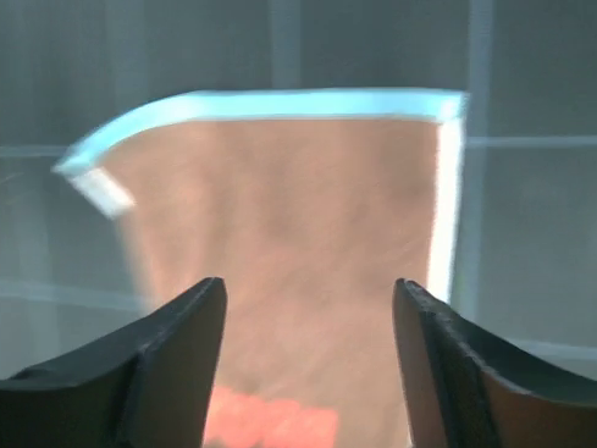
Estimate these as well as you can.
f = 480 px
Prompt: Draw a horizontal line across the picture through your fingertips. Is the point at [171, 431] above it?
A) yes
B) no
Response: B) no

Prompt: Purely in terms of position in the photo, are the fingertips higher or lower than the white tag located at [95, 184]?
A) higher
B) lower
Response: B) lower

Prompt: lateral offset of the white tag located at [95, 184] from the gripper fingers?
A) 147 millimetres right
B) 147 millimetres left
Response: B) 147 millimetres left

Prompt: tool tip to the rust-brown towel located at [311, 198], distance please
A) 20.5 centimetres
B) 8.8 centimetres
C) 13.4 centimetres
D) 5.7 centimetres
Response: C) 13.4 centimetres

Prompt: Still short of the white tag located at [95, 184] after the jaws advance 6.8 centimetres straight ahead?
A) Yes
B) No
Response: A) Yes

